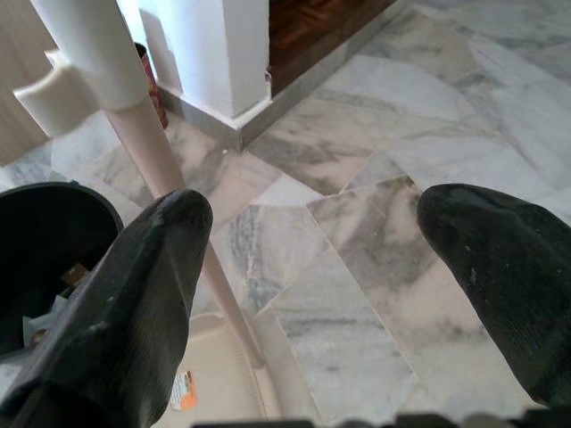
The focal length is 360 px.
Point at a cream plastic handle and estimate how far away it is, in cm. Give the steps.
Pixel: (58, 102)
Edge pixels: (30, 115), (78, 75)
Span in pixels = √((78 - 30)² + (115 - 75)²) = 62 px
Real span ≈ 2.0 cm
Distance = focal length · real span / span in pixels = 360 · 2.0 / 62 = 11.6 cm
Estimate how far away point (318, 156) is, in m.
1.058
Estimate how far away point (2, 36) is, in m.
0.843
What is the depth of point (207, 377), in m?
0.703
